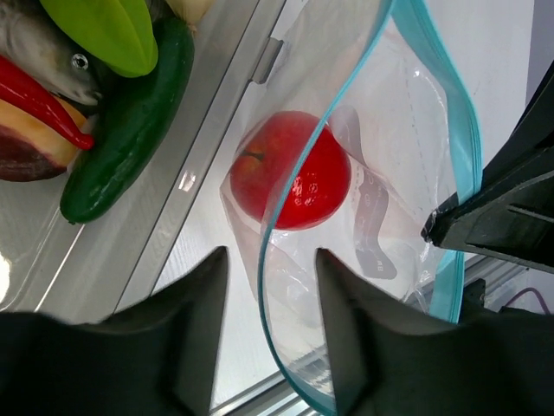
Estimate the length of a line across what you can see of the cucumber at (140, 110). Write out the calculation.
Actual span ≈ 16.3 cm
Edges: (73, 222), (189, 31)
Span in pixels = √((189 - 73)² + (222 - 31)²) = 223 px
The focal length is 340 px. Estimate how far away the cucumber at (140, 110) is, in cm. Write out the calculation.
Depth = focal length · actual span / span in pixels = 340 · 16.3 / 223 = 24.9 cm
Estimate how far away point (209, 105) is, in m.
0.310
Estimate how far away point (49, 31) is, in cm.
20.2
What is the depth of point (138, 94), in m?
0.235
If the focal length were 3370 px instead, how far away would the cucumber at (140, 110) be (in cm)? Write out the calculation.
Depth = focal length · actual span / span in pixels = 3370 · 16.3 / 223 = 246.3 cm
